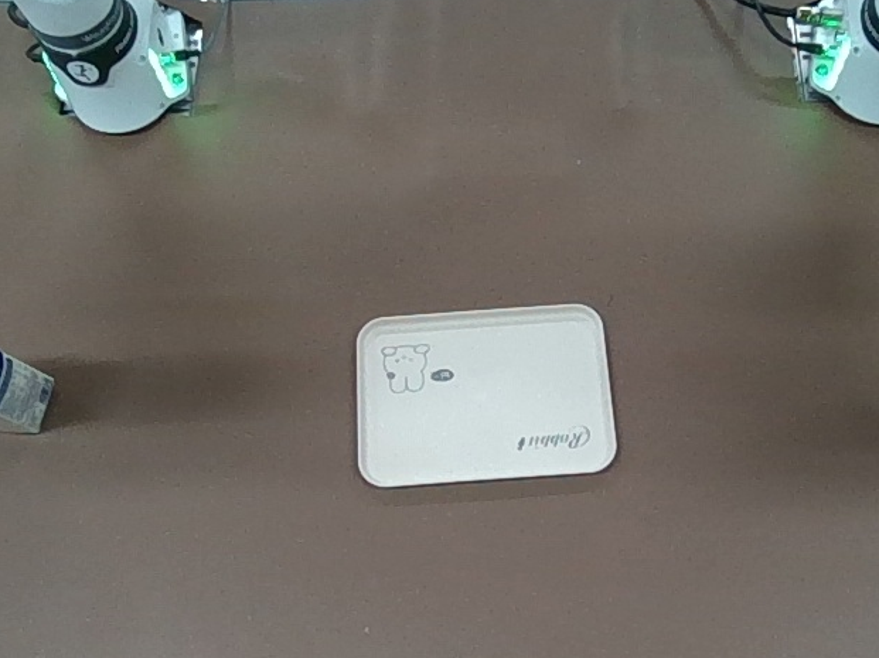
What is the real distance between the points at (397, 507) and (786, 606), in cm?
45.4
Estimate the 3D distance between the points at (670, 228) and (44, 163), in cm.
85.0
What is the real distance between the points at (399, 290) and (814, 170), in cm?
57.3
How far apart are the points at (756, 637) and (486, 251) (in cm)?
57.7
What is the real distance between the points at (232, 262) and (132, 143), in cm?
24.6
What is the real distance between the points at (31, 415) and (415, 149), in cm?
59.2
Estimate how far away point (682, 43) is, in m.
1.316
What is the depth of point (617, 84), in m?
1.285
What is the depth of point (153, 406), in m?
1.146
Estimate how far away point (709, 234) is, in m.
1.213
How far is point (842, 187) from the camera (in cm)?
123.2
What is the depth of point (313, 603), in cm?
105.7
